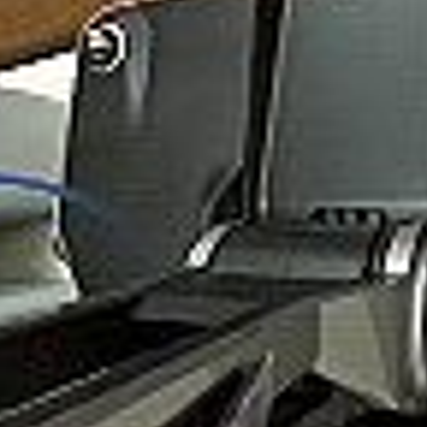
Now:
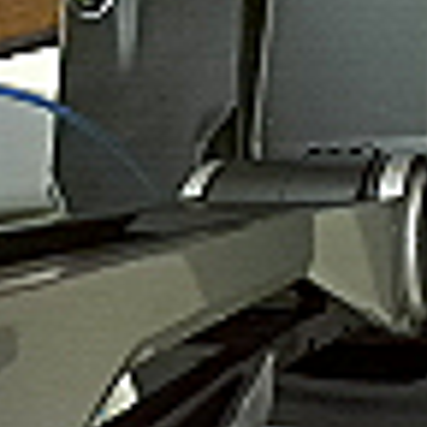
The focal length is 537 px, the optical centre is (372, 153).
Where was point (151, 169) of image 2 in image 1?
[157, 231]
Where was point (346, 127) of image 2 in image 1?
[353, 188]
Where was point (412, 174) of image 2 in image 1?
[417, 251]
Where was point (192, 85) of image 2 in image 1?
[200, 143]
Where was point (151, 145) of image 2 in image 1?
[156, 201]
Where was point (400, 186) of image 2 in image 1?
[406, 264]
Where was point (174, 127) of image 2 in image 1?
[181, 184]
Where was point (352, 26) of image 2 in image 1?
[360, 88]
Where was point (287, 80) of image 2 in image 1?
[294, 139]
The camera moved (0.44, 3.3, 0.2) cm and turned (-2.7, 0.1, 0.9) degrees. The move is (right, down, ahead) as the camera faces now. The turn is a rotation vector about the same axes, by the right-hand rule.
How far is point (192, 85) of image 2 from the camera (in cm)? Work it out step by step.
In image 1: (200, 143)
Lens distortion: small
With the camera's turn undone = (200, 143) rotated by (2.7, -0.1, -0.9) degrees = (198, 120)
Disparity in y = 120 - 85 = 35 px
Pixels from centre = 120 - 153 = -33 px
Depth = (focal length * move down - pixels from centre * move ahead) / disparity = (537 * 3.3 - (-33) * 0.2) / 35 = (1772.1 - (-6.6)) / 35 = 1778.7 / 35 = 50.8 cm
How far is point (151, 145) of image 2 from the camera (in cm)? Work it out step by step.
In image 1: (156, 201)
Lens distortion: small
With the camera's turn undone = (156, 201) rotated by (2.7, -0.1, -0.9) degrees = (156, 179)
Disparity in y = 179 - 145 = 34 px
Pixels from centre = 179 - 153 = 26 px
Depth = (focal length * move down - pixels from centre * move ahead) / disparity = (537 * 3.3 - 26 * 0.2) / 34 = (1772.1 - 5.2) / 34 = 1766.9 / 34 = 52.0 cm
